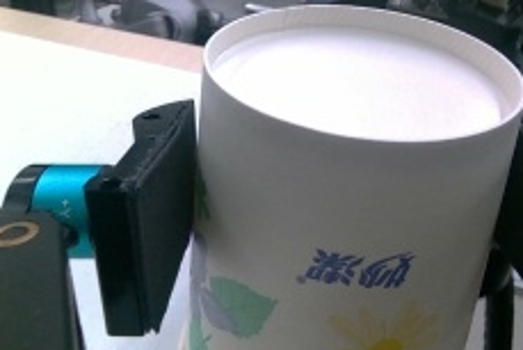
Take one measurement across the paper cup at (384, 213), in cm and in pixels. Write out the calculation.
Actual size ≈ 5.2 cm
Edges: (198, 202), (495, 221)
Apparent size = √((495 - 198)² + (221 - 202)²) = 298 px
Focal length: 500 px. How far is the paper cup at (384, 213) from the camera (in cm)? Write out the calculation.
Depth = focal length × actual size / apparent size = 500 × 5.2 / 298 = 8.7 cm
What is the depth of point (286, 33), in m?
0.103
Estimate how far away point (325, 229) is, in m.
0.075
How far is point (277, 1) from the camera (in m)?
2.989
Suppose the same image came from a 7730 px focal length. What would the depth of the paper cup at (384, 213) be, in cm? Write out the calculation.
Depth = focal length × actual size / apparent size = 7730 × 5.2 / 298 = 134.9 cm
